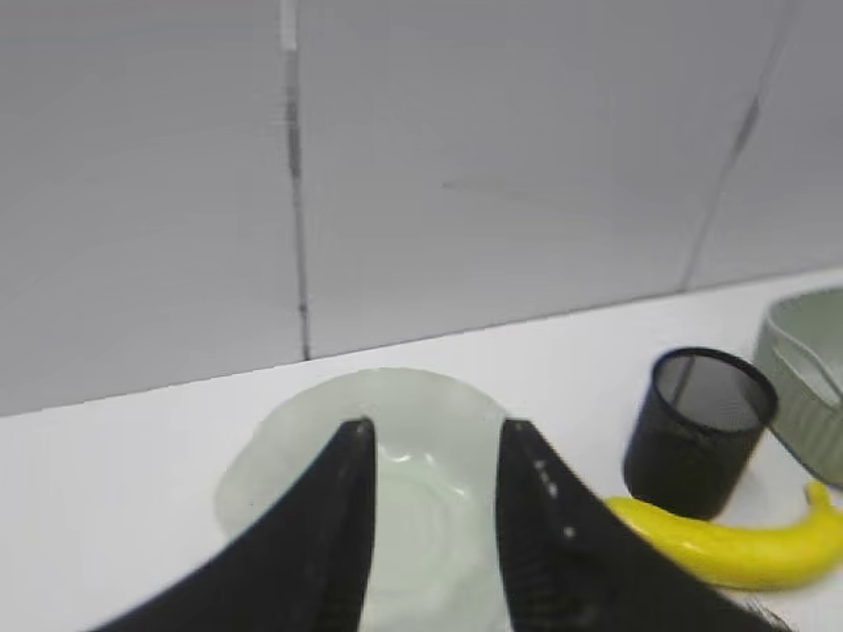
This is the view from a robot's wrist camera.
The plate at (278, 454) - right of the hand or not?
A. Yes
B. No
B

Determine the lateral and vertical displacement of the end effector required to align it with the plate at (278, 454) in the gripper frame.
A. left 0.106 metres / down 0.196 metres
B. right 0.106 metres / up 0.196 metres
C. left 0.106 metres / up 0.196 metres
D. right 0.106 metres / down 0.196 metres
A

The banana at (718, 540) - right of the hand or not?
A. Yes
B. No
A

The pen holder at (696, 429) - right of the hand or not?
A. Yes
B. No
A

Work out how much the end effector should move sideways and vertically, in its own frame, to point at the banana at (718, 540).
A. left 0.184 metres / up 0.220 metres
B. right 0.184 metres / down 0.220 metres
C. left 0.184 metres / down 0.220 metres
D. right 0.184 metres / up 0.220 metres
B

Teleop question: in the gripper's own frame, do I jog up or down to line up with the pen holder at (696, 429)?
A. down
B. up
A

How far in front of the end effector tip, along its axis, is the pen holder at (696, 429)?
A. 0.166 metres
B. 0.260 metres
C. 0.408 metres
B

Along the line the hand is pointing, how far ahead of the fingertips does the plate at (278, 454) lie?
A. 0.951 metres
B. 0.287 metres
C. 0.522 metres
B

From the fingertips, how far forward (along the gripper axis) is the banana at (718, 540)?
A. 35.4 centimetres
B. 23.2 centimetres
B

